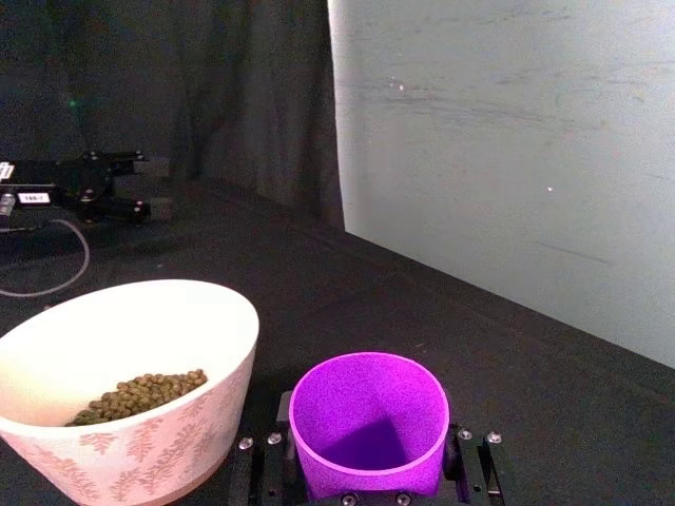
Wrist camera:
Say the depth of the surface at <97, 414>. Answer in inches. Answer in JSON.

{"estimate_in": 9.5}

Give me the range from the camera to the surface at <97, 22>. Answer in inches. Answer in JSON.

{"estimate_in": 28.0}

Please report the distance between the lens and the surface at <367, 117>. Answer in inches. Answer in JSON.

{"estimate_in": 35.3}

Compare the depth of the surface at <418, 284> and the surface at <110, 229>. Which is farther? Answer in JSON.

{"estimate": "surface at <110, 229>"}

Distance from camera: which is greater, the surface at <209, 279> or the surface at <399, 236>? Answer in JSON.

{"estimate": "surface at <399, 236>"}

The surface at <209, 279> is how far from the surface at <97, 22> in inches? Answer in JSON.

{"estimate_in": 22.5}

